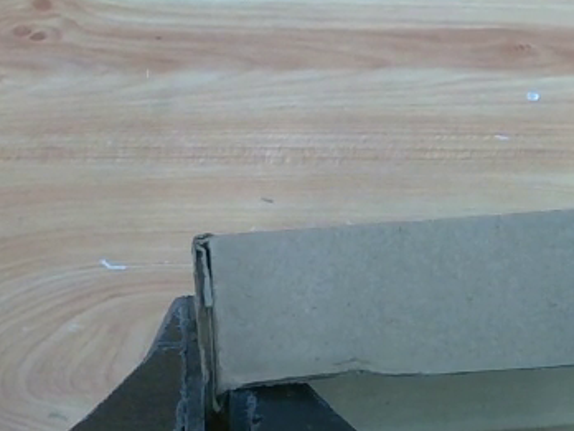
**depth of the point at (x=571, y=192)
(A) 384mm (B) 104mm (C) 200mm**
(C) 200mm

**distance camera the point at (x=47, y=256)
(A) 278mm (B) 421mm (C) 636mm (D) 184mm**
(D) 184mm

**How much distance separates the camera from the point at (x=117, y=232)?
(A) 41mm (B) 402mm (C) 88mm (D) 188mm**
(D) 188mm

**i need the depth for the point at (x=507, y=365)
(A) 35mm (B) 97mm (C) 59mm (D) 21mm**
(B) 97mm

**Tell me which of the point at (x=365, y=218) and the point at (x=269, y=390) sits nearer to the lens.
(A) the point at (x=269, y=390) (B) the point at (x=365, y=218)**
(A) the point at (x=269, y=390)

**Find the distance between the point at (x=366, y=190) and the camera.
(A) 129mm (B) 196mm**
(B) 196mm

